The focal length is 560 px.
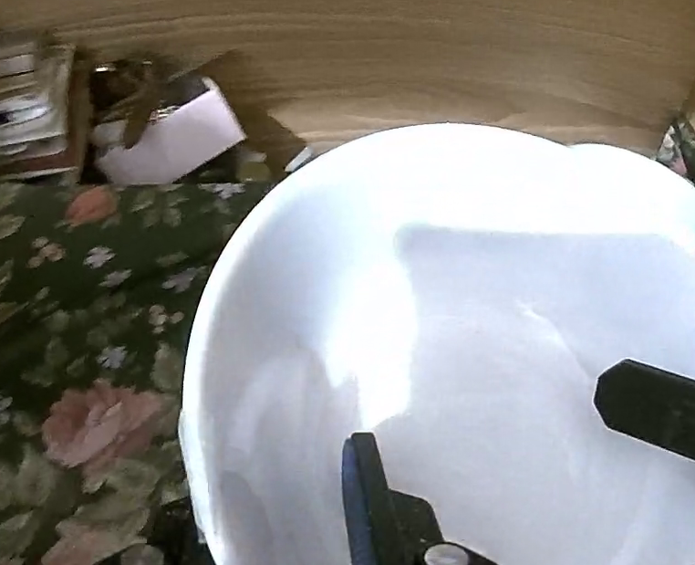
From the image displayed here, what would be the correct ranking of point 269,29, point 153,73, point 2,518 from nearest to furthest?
point 2,518 → point 153,73 → point 269,29

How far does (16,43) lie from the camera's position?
246mm

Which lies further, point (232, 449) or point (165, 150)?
point (165, 150)

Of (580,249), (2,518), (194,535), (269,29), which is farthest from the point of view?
(269,29)

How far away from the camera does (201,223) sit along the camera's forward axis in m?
0.271

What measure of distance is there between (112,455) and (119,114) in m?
0.166

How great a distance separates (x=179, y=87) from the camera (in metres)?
0.267

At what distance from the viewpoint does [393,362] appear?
5.72 inches

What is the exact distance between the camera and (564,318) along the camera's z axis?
0.160 m

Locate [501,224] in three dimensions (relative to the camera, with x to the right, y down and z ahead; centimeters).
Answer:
(4.4, -1.6, 15.4)

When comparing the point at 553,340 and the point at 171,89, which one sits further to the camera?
the point at 171,89

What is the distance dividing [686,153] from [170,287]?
0.461 meters

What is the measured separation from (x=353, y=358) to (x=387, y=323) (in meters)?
0.014

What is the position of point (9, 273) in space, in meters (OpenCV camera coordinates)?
(-0.143, -0.005, 0.208)

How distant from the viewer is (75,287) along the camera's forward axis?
238 mm

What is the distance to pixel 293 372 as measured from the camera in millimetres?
128

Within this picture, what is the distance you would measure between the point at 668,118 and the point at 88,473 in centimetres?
55.4

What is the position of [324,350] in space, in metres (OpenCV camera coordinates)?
(-0.006, 0.017, 0.137)

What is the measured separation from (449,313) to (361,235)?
1.39 inches

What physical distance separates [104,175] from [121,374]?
10.2 cm

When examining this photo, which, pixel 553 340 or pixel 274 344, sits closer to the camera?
pixel 274 344

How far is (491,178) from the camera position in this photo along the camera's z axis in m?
0.148

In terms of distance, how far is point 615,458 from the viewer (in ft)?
0.467
